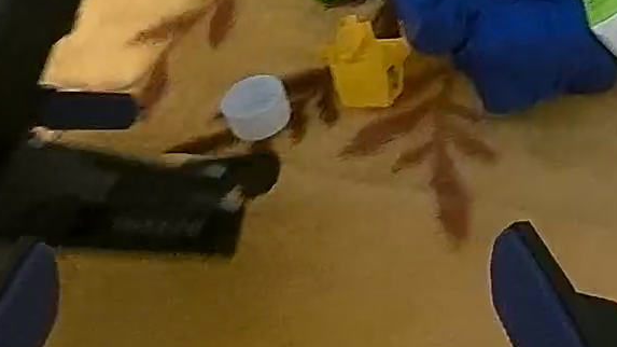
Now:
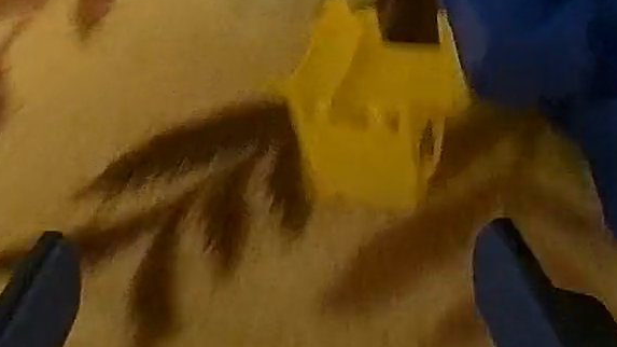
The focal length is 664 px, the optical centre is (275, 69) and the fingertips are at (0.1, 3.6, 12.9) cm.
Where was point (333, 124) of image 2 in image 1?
[348, 67]
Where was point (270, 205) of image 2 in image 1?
[319, 113]
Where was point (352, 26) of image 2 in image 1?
[359, 28]
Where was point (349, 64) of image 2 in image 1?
[357, 46]
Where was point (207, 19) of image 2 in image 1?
[285, 33]
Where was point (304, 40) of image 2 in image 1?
[334, 36]
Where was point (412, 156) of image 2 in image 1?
[385, 80]
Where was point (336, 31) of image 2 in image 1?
[351, 31]
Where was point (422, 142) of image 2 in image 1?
[389, 74]
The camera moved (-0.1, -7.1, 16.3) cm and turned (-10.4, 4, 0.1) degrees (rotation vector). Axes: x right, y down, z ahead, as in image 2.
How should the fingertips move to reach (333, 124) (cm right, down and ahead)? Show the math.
Match in image 1: (348, 67)
Lens distortion: small
With the camera's turn undone = (348, 67) rotated by (10.4, -4, -0.1) degrees = (302, -55)
Parallax in y = -55 - 124 = -179 px
Pixels from centre = -55 - 69 = -124 px
Depth = (focal length × move down - pixels from centre × move ahead) / parallax = (664 × (-7.1) - (-124) × 16.3) / (-179) = (-4714.4 - (-2021.2)) / (-179) = -2693.2 / (-179) = 15.0 cm
Right of the camera = (x - centre x) × depth / focal length = (333 - 275) × 15.0 / 664 = 1.3 cm
Down from the camera = (y - centre y) × depth / focal length = (124 - 69) × 15.0 / 664 = 1.2 cm
Offset = (right, down, depth) - fingertips = (1.3, 1.2, 15.0) - (0.1, 3.6, 12.9) = (1.2, -2.4, 2.1) cm
If I closed now, would that point be between the fingertips? no
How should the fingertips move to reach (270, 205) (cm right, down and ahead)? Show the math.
Match in image 1: (319, 113)
Lens distortion: small
With the camera's turn undone = (319, 113) rotated by (10.4, -4, -0.1) degrees = (273, -8)
Parallax in y = -8 - 205 = -213 px
Pixels from centre = -8 - 69 = -77 px
Depth = (focal length × move down - pixels from centre × move ahead) / parallax = (664 × (-7.1) - (-77) × 16.3) / (-213) = (-4714.4 - (-1255.1)) / (-213) = -3459.3 / (-213) = 16.2 cm
Right of the camera = (x - centre x) × depth / focal length = (270 - 275) × 16.2 / 664 = -0.1 cm
Down from the camera = (y - centre y) × depth / focal length = (205 - 69) × 16.2 / 664 = 3.3 cm
Offset = (right, down, depth) - fingertips = (-0.1, 3.3, 16.2) - (0.1, 3.6, 12.9) = (-0.2, -0.3, 3.3) cm
If I closed now, would that point be between the fingertips? no
